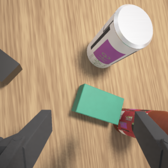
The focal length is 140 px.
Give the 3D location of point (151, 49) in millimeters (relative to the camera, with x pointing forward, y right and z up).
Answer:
(348, 176, 91)

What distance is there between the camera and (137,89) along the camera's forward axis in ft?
1.05

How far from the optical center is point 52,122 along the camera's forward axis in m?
0.26

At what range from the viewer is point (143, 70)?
331mm

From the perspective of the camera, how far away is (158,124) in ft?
0.60

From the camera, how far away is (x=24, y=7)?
0.27 m

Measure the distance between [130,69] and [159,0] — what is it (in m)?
0.24

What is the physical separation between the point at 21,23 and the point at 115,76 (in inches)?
8.39

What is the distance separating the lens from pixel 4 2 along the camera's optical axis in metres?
0.26

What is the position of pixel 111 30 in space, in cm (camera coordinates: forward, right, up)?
(18.7, 3.8, 7.4)

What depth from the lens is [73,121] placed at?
0.872 feet

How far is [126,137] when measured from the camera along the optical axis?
29.4cm

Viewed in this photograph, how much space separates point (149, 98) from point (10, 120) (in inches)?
11.53

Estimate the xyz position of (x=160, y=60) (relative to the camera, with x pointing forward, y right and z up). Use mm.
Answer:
(352, 200, 61)

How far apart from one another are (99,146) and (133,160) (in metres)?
0.09

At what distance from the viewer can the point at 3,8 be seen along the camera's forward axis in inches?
10.07

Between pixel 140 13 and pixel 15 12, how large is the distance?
8.64 inches

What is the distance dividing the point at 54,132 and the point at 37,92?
3.06 inches
